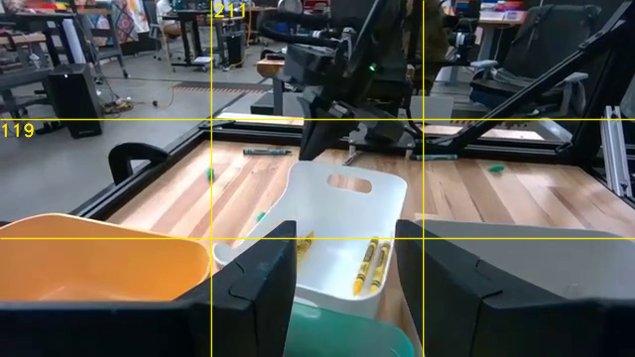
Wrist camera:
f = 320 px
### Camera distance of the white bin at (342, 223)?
16.4in

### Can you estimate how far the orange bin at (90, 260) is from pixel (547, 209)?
22.6in

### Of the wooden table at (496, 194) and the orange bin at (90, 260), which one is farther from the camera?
The wooden table

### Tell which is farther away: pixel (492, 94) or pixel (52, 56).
Pixel (52, 56)

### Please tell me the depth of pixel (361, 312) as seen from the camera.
9.1in

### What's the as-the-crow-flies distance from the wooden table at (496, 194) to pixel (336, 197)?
10.5in

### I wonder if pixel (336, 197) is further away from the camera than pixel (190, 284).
Yes

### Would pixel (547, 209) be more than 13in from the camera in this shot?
Yes

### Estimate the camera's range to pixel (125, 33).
197.1in

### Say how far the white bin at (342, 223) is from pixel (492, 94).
94.4in

